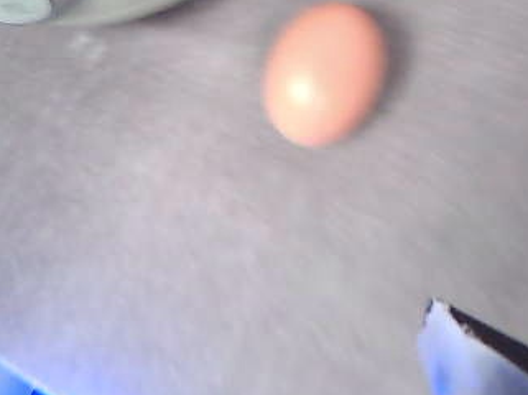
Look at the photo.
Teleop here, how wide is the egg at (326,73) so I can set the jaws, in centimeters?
I'd say 4.8 cm.

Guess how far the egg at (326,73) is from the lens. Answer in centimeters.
Close to 28.9 cm.

